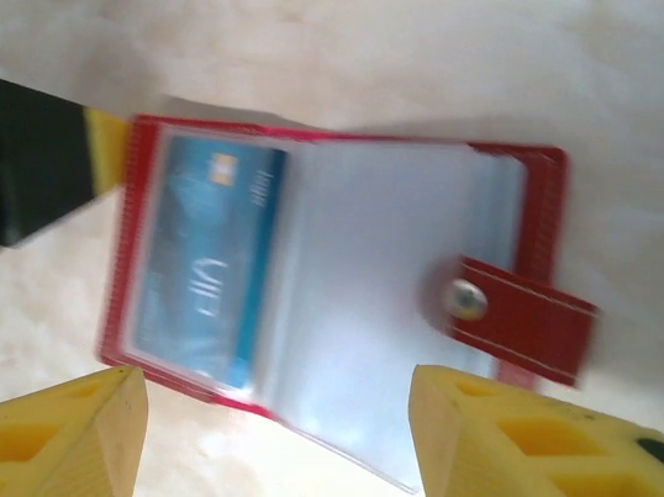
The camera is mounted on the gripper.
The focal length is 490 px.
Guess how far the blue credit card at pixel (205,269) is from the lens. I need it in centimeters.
18.2 cm
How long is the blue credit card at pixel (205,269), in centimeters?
8.6 cm
